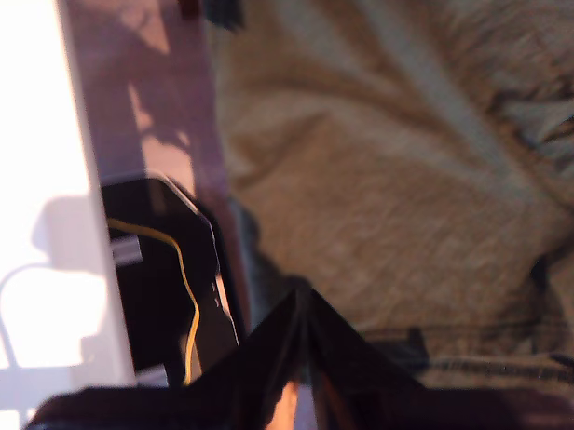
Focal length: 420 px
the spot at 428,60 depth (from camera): 239mm
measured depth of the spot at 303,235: 211mm
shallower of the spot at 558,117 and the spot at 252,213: the spot at 252,213
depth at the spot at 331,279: 207mm
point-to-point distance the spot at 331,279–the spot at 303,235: 26mm
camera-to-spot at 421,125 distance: 229mm
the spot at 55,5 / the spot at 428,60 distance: 198mm
